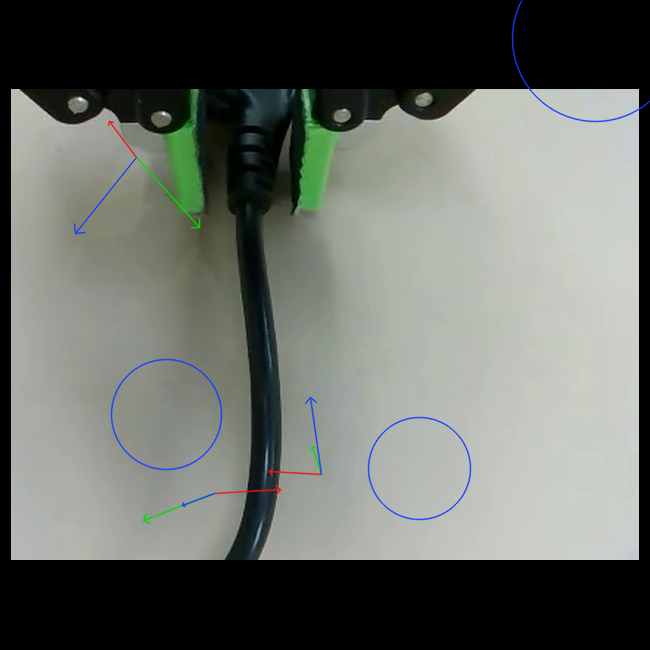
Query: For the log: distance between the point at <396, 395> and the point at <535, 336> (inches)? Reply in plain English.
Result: Around 2.0 inches.
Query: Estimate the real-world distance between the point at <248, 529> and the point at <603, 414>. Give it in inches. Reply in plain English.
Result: 4.9 inches or so.
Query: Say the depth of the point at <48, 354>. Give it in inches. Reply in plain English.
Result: Somewhere near 5.7 inches.
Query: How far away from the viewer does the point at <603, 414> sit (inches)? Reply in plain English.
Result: Approximately 6.5 inches.
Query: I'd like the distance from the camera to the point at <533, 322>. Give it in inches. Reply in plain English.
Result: Somewhere near 6.6 inches.
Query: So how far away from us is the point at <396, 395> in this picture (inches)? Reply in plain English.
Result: Estimated at 6.2 inches.
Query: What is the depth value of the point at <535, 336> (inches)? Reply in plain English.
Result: Its depth is about 6.6 inches.
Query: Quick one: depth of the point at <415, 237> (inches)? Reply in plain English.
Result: Close to 6.6 inches.
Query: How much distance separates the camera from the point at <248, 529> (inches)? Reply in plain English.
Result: 4.8 inches from the camera.
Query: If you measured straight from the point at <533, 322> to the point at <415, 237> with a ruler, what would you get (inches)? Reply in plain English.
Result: That's roughly 1.9 inches.
